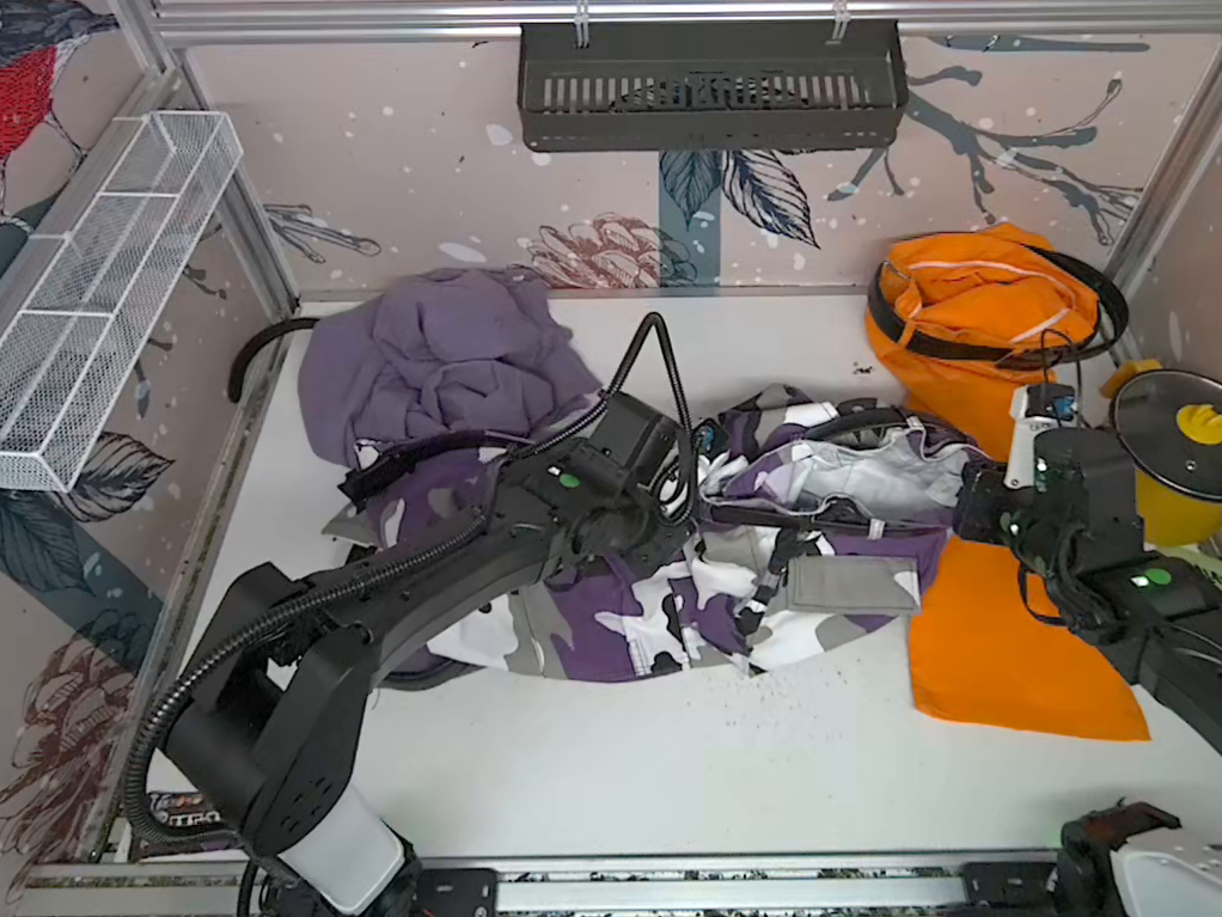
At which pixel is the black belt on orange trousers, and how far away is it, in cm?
(1074, 349), 112.8 cm
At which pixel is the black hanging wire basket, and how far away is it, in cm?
(584, 87), 95.8 cm
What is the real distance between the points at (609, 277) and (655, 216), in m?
0.123
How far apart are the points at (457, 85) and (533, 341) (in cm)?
32.1
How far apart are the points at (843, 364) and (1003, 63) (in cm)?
40.8
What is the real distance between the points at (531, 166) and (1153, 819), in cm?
93.7
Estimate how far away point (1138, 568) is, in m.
0.597
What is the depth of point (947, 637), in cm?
90.3
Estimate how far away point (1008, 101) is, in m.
1.050
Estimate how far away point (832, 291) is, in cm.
127.9
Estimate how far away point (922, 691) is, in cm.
87.1
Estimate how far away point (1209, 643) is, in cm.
52.8
